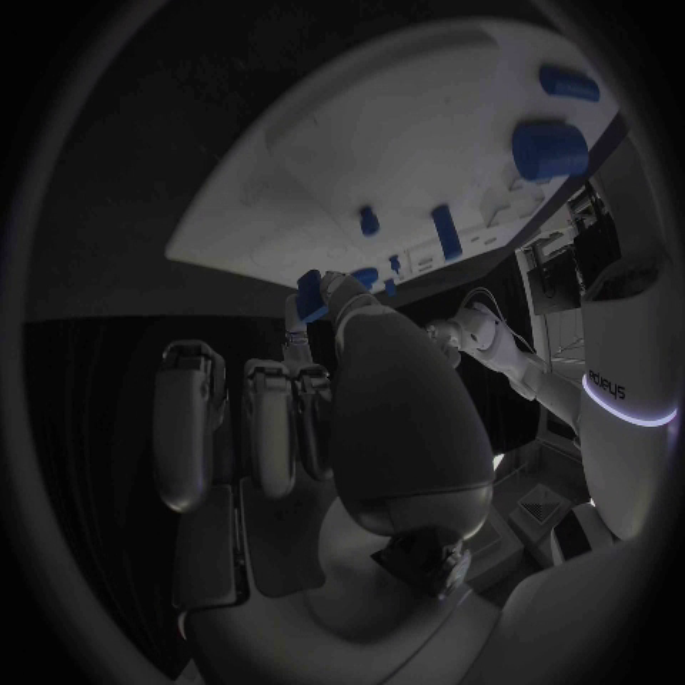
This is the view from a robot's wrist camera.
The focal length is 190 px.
Which would the camera see as farther away: the surface at (404, 249) or the surface at (183, 200)?
surface at (404, 249)

In the actual world, the surface at (183, 200) is how far from the surface at (404, 249) (centimeters)?
24.5

How far off is the surface at (261, 311) from whoever took this picture (centimeters)?
32.7

how far away is the surface at (417, 141) from the camera in this shot
(Unit: centimeters)
7.7

Out of the surface at (390, 240) and the surface at (189, 233), which is closer in?
surface at (189, 233)

